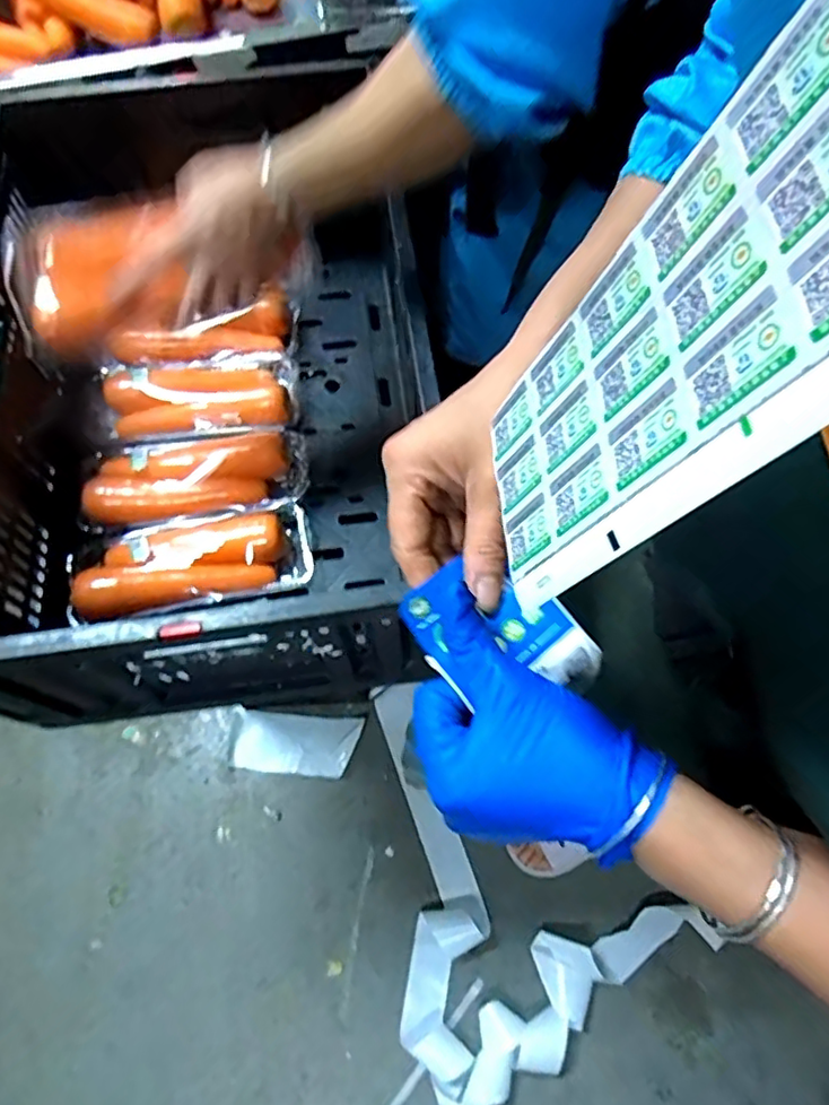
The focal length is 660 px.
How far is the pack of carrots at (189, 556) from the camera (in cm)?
67.2
